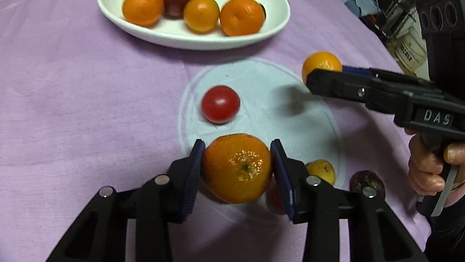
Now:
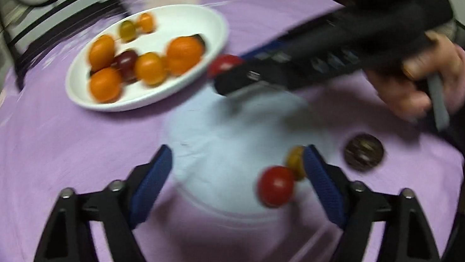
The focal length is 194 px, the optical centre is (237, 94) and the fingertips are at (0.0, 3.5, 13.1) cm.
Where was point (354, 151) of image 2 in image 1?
[363, 185]
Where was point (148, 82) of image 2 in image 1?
[193, 26]
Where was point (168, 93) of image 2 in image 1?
[210, 47]
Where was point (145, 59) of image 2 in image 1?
[202, 1]
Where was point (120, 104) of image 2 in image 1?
[154, 33]
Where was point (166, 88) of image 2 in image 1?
[211, 41]
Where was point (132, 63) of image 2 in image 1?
[184, 0]
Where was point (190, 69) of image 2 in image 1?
[244, 35]
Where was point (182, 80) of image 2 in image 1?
[230, 41]
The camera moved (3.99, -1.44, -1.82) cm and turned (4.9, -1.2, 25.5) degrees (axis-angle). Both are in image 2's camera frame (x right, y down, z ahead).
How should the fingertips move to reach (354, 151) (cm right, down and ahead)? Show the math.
Same point in image 1: (363, 185)
Lens distortion: too large to triangulate
Estimated depth ≈ 14.2 cm
Right of the camera ≈ 10.2 cm
Down from the camera ≈ 5.0 cm
Offset = (right, down, depth) − fingertips = (10.2, 5.0, 14.2) − (0.0, 3.5, 13.1) = (10.2, 1.5, 1.1) cm
Between the fingers? no
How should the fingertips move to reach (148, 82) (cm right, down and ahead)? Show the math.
Same point in image 1: (193, 26)
Lens distortion: too large to triangulate
Estimated depth ≈ 20.6 cm
Right of the camera ≈ -10.1 cm
Down from the camera ≈ -1.3 cm
Offset = (right, down, depth) − fingertips = (-10.1, -1.3, 20.6) − (0.0, 3.5, 13.1) = (-10.1, -4.8, 7.5) cm
Between the fingers? no
